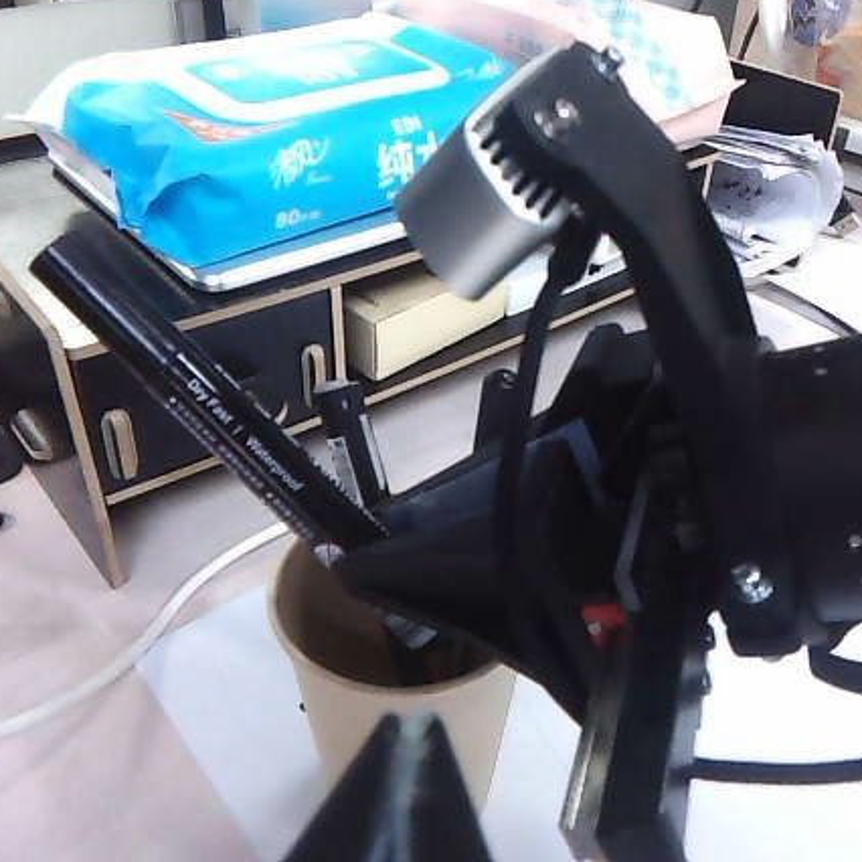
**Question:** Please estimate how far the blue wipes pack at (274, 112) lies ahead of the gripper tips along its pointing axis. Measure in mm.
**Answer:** 300mm

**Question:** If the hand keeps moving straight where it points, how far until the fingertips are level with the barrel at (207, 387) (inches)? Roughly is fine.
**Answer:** 5in

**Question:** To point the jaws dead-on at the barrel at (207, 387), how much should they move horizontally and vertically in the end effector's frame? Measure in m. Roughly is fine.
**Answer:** 0.06m left, 0.03m down

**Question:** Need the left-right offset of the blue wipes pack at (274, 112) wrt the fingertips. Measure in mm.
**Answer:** 84mm left

